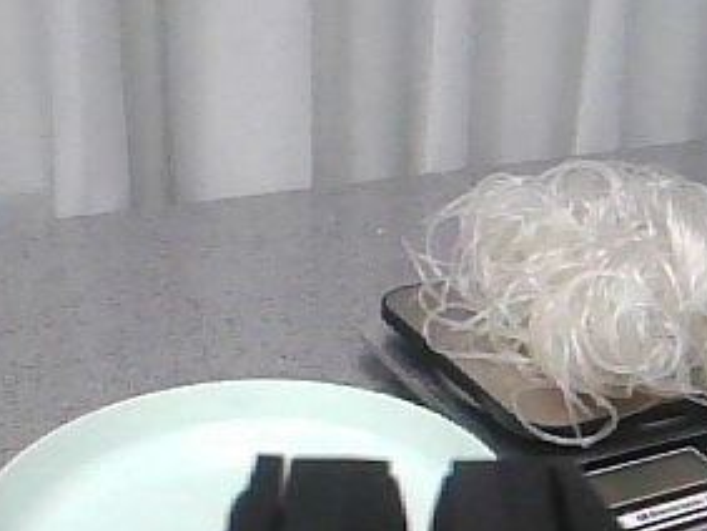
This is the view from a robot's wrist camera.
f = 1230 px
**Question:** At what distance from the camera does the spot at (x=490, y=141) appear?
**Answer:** 901 millimetres

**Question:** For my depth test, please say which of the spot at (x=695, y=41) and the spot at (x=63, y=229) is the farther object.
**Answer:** the spot at (x=695, y=41)

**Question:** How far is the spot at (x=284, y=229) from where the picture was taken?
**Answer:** 748 millimetres

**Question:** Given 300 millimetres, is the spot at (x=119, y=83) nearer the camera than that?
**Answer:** no

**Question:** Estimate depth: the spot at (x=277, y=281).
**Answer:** 670 millimetres

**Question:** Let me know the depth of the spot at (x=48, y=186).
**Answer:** 770 millimetres

